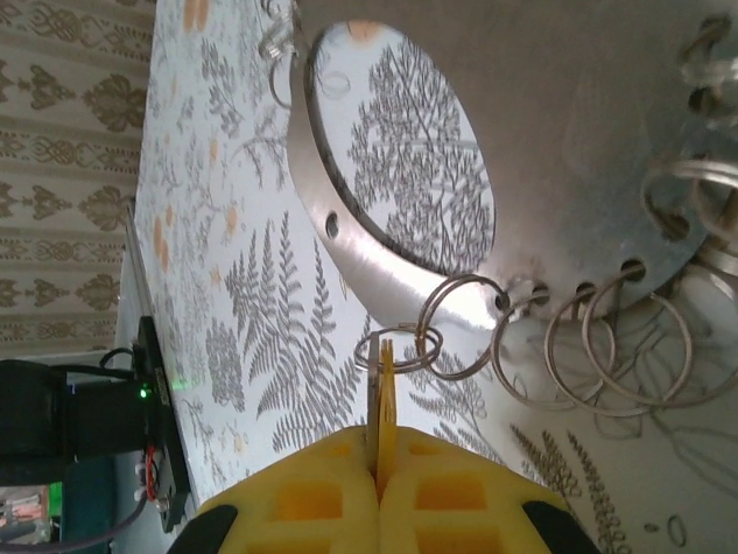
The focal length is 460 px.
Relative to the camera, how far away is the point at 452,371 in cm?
11.3

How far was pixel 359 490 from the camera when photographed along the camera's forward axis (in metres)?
0.07

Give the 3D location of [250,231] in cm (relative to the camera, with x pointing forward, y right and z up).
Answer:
(23.0, -6.0, 2.3)

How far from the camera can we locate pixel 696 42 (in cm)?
6.9

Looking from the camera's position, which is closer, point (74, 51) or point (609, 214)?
point (609, 214)

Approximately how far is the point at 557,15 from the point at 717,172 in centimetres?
4.5

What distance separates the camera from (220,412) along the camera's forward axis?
27.0 cm

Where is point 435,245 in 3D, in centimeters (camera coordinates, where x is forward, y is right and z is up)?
(11.8, 1.7, 0.8)

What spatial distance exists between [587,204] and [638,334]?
0.03 metres

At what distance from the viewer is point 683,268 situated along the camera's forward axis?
70 mm

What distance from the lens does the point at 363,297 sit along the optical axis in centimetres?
14.5

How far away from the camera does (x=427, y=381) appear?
121 millimetres

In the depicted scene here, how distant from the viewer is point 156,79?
440mm

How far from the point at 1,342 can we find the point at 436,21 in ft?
2.53

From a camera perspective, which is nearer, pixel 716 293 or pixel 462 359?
pixel 716 293

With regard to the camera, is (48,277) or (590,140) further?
(48,277)

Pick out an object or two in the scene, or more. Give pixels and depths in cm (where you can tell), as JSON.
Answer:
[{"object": "yellow key", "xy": [388, 394], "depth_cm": 8.0}, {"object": "keyring", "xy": [423, 328]}]

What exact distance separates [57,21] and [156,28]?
0.391 feet
